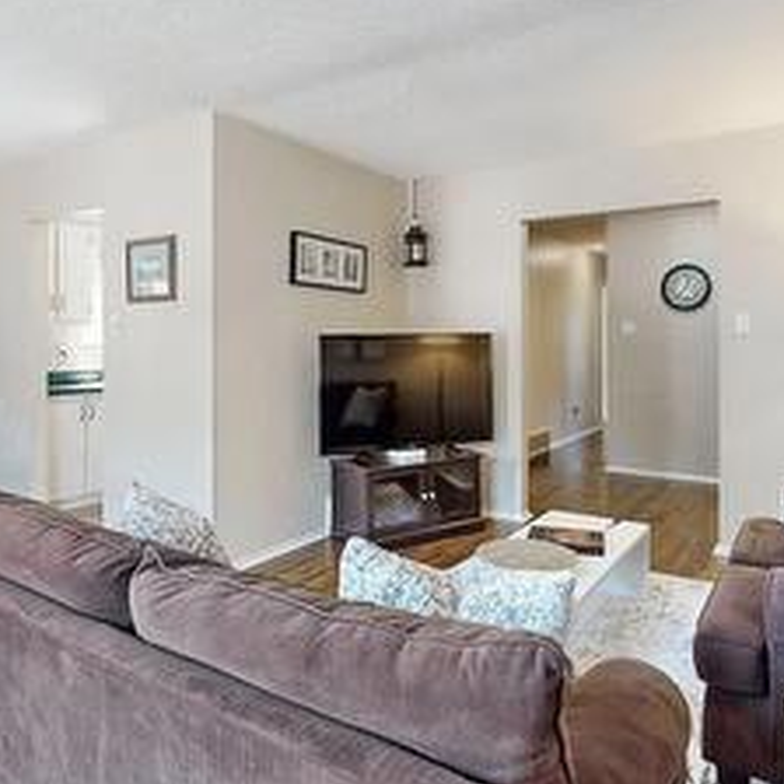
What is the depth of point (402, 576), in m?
1.400
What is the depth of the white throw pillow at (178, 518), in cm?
168.6
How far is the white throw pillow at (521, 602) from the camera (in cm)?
138.8
